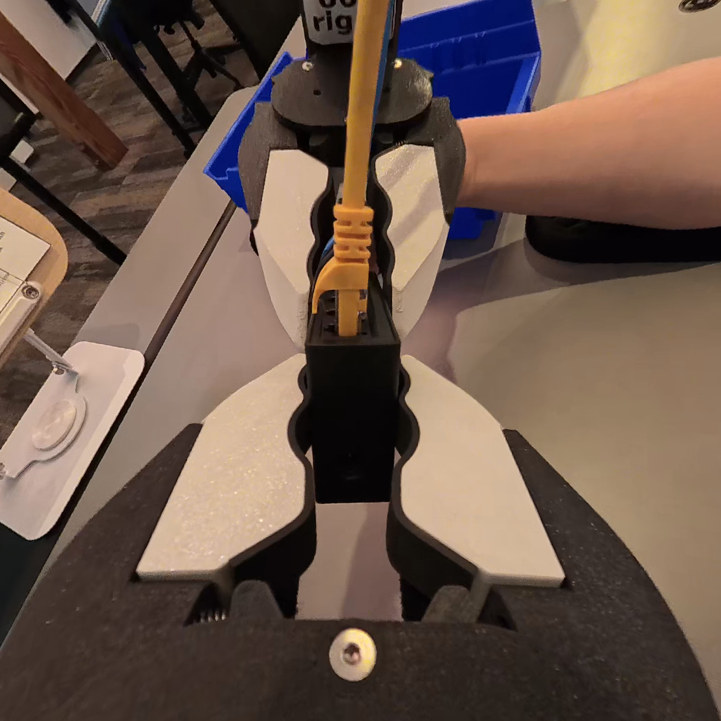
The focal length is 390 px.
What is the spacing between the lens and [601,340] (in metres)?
0.291

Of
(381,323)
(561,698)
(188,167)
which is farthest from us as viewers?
(188,167)

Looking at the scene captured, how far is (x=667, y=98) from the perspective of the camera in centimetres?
24.2

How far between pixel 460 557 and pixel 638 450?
247 millimetres

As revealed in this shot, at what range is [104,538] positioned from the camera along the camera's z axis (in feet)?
0.213

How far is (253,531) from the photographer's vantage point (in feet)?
0.219

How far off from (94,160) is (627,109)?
3.299 m

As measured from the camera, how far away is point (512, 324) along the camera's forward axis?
1.060ft

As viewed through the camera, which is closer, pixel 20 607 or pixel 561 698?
pixel 561 698

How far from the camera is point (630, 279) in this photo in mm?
308

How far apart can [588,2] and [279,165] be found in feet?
1.902

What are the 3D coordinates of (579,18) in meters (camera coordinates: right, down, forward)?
(0.263, -0.409, 0.496)

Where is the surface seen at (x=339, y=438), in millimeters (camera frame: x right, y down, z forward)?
(-6, 22, 104)

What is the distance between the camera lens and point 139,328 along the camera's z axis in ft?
1.644

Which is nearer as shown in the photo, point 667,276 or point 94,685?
point 94,685

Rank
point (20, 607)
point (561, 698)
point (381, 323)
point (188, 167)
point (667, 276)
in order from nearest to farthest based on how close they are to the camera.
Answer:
point (561, 698), point (381, 323), point (667, 276), point (20, 607), point (188, 167)

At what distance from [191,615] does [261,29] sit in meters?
1.322

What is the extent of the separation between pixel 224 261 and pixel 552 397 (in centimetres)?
41.6

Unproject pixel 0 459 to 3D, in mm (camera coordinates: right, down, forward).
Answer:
(-441, 123, 464)

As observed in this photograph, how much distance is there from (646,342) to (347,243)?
0.921 ft

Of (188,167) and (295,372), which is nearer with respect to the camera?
(295,372)

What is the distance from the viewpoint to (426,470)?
8.1cm

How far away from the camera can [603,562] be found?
64 mm
